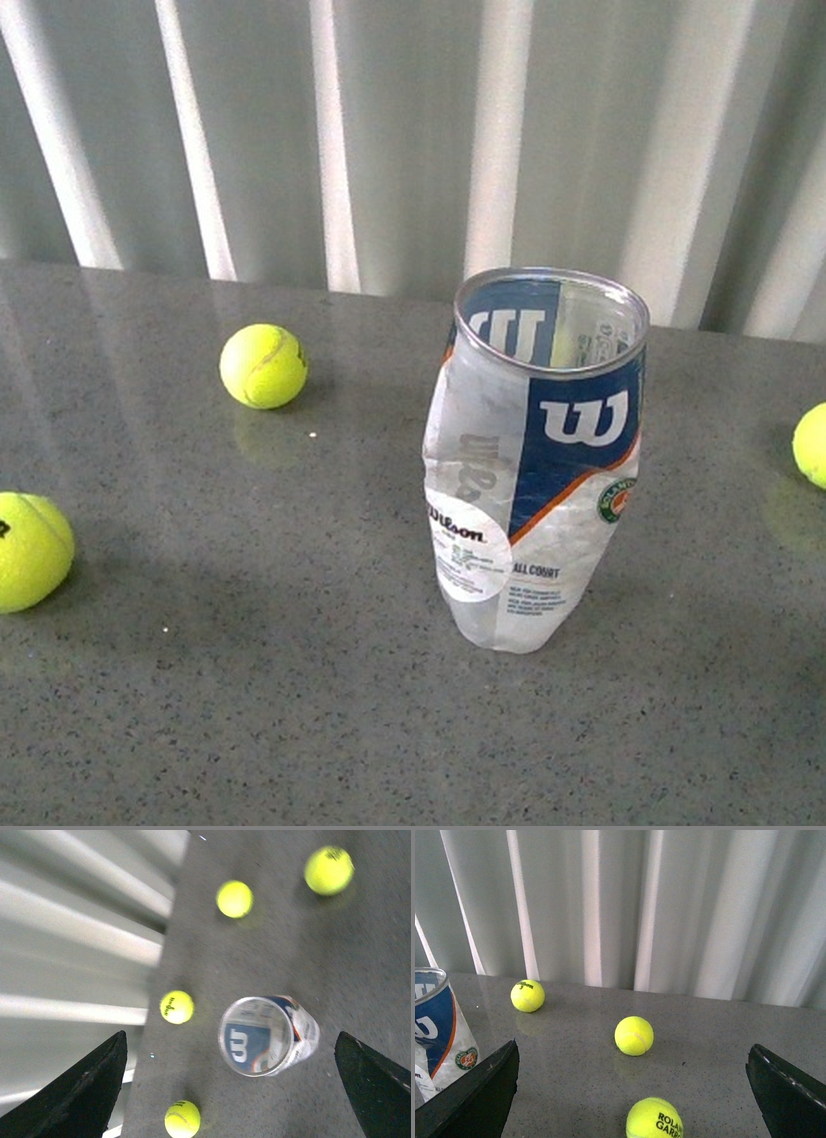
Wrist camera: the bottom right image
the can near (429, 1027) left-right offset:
left: 184 millimeters
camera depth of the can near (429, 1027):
269 millimeters
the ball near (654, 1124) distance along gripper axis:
109 millimeters
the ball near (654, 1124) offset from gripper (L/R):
right: 45 millimeters
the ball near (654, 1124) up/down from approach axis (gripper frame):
down: 210 millimeters
